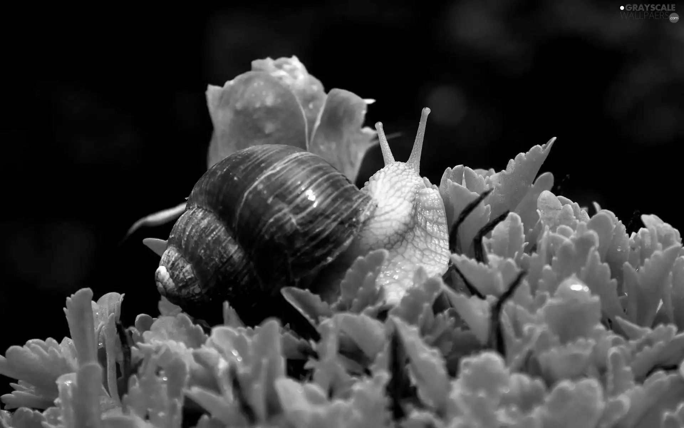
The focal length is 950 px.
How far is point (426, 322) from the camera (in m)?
0.176
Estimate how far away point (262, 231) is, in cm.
20.4
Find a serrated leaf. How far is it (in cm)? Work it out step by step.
Location: (425, 366)
Opposite edges: (397, 317), (444, 407)
Size in the image = √((444 - 397)² + (407 - 317)²) = 102 px
Real size ≈ 1.7 cm
Depth = focal length · real size / size in the image = 950 · 1.7 / 102 = 15.8 cm
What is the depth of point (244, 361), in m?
0.168
